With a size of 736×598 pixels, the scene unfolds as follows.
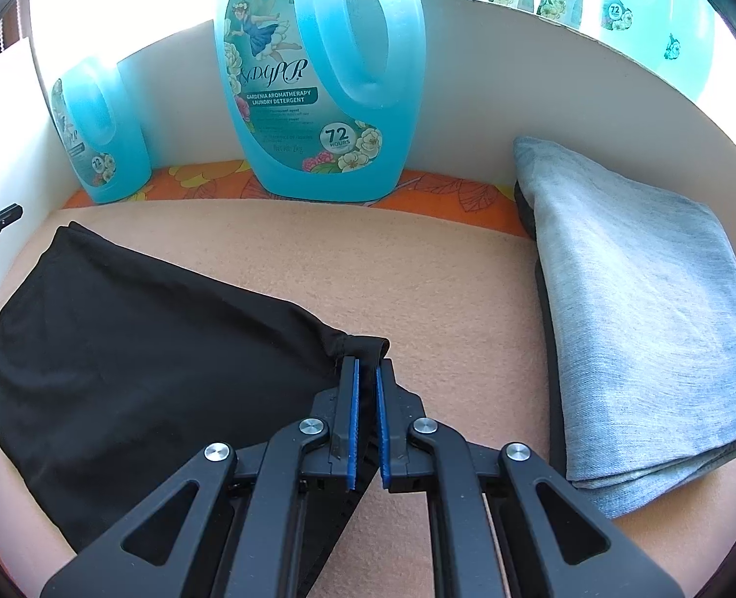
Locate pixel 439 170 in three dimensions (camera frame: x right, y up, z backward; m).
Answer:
(0.071, 0.128, -0.277)

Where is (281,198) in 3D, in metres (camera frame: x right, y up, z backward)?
(-0.080, 0.093, -0.263)

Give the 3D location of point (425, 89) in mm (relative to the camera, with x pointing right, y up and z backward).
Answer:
(51, 179, -212)

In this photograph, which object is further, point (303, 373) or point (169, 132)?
point (169, 132)

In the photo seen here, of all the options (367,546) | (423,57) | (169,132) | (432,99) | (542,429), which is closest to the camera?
(367,546)

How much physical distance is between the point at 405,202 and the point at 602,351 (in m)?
0.195

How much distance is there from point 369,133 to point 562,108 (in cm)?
17.7

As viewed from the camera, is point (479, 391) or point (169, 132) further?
point (169, 132)

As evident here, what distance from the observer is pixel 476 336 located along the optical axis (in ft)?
0.579

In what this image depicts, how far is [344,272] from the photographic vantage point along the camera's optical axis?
205 mm

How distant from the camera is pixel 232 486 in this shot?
58 mm

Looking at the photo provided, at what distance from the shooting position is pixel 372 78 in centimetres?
17.2

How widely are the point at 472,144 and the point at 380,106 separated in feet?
0.352

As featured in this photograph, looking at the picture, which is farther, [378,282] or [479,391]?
[378,282]

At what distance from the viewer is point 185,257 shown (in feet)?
0.706

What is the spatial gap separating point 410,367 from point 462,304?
5.6cm

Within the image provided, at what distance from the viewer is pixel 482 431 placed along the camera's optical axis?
0.469ft

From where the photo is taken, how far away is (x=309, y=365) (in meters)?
0.139

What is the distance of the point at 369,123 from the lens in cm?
19.4

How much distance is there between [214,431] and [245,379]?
33 mm

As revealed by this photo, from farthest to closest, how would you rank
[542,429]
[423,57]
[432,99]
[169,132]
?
[169,132], [432,99], [423,57], [542,429]

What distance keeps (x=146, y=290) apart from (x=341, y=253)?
15.2 cm

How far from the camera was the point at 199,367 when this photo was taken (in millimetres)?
142
